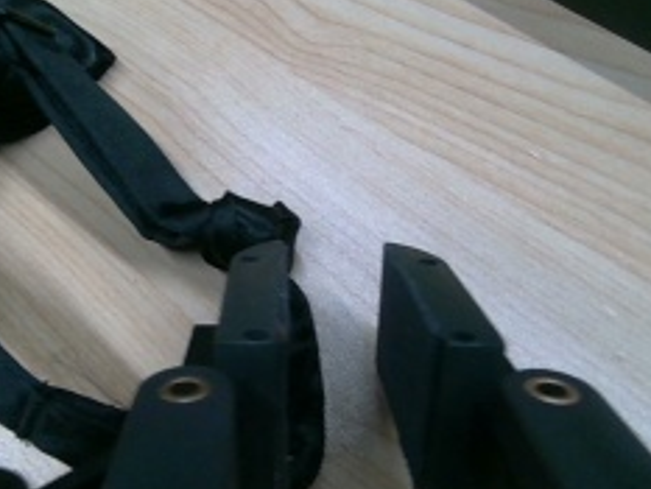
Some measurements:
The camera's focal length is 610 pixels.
The distance between the lens and point (x=395, y=71) is 148 mm.
Point (x=621, y=241) is farther from the camera than point (x=414, y=359) by 45 mm.
As far as I can tell, point (x=574, y=255) is 123 mm from the camera.
The estimated depth of point (x=562, y=216) from the camera is 127 mm.
Measured from the camera, point (x=269, y=314) is 75 mm away.
The distance from the camera to point (x=322, y=79) is 146 mm.
Going straight from point (x=395, y=71) to point (x=574, y=255) covers 60 mm.
